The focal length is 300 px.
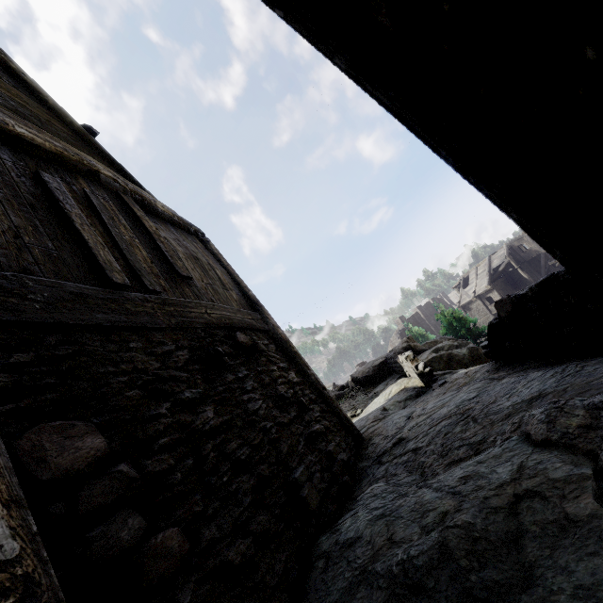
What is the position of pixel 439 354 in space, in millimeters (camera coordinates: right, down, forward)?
(5215, 2011, 11391)

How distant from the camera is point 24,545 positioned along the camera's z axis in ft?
3.13

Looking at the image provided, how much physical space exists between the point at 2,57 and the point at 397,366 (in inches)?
452

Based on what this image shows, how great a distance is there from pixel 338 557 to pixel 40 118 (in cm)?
609

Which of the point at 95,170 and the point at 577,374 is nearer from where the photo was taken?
the point at 577,374

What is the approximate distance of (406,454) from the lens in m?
3.52

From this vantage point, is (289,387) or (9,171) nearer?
(9,171)

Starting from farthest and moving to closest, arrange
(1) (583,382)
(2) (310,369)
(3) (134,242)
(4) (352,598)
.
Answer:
1. (2) (310,369)
2. (3) (134,242)
3. (1) (583,382)
4. (4) (352,598)

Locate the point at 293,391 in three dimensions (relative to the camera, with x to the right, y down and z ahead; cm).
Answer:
(-12, 135, 452)

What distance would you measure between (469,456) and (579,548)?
1423 mm

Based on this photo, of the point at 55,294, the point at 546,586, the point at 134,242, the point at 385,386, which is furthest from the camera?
the point at 385,386

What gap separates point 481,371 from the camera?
15.4 ft

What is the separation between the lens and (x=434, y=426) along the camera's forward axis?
12.1 ft

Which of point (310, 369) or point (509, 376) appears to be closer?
point (509, 376)

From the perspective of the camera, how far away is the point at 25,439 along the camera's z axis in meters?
1.36

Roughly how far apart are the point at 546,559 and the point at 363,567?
98 centimetres

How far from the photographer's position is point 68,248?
2666 mm

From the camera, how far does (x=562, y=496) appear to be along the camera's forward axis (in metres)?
1.55

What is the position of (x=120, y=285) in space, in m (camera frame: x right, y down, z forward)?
(-1.66, -0.15, 2.76)

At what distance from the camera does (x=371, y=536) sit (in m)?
2.02

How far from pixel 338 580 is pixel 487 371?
3.61 meters

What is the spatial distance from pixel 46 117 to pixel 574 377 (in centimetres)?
703

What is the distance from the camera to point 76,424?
5.32 feet
